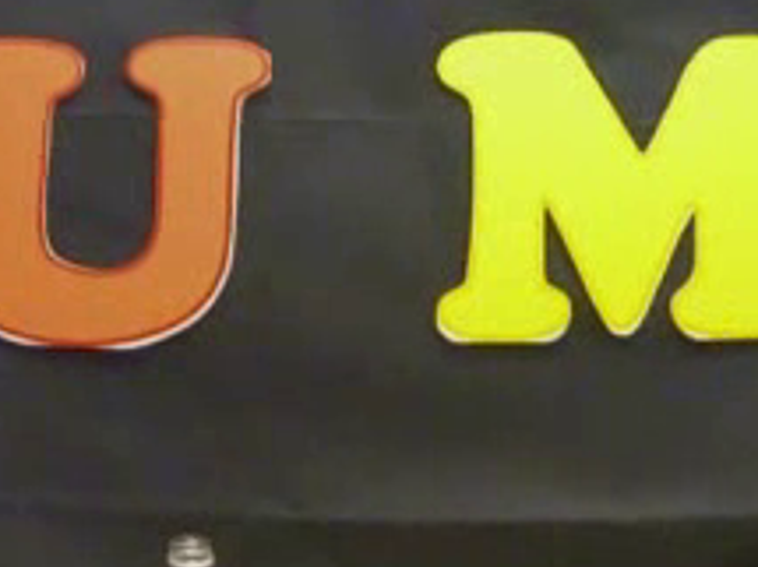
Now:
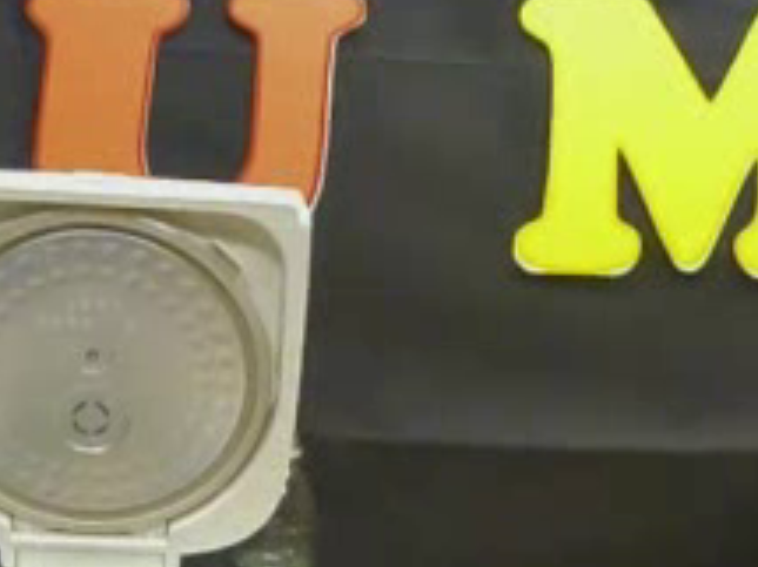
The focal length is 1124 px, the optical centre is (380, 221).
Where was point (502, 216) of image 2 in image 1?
[423, 283]
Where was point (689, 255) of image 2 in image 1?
[622, 318]
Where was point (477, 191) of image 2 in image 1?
[396, 257]
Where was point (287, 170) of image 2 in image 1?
[195, 241]
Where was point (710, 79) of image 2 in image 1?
[641, 127]
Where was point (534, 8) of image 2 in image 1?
[452, 58]
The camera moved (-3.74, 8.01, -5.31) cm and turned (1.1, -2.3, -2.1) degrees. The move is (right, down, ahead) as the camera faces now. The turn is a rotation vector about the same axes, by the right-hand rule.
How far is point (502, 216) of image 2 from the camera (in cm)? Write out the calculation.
Same point in image 1: (423, 283)
Lens distortion: too large to triangulate
Depth ≈ 94.8 cm
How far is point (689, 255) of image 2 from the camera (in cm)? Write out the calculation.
Same point in image 1: (622, 318)
Lens distortion: too large to triangulate
Depth ≈ 92.9 cm
